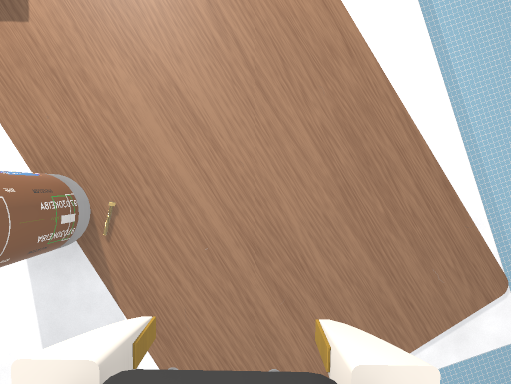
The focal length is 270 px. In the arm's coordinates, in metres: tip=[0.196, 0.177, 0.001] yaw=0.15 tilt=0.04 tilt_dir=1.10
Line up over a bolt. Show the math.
Bolt: at (108, 217)
Going straight down, the gripper lands at: (241, 277)
Error right in the image ≈ -0.109 m
Error up in the image ≈ 0.050 m
Image right, in the arm's axes = (cos(yaw), sin(yaw)) = (cos(0.15), sin(0.15)) = (0.989, 0.149)
Image up, in the arm's axes = (-sin(yaw), cos(yaw)) = (-0.149, 0.989)
Move = error right × image right + error up × image up = -0.109 × (0.989, 0.149) + 0.050 × (-0.149, 0.989) = (-0.115, 0.033) m
Goal = tip + move = (0.196, 0.177) + (-0.115, 0.033) = (0.081, 0.210) m
Length of the move = √((-0.115)² + 0.033²) = 0.120 m
Already lined up (within 0.02 m)? 0.120 ≥ 0.02, so no
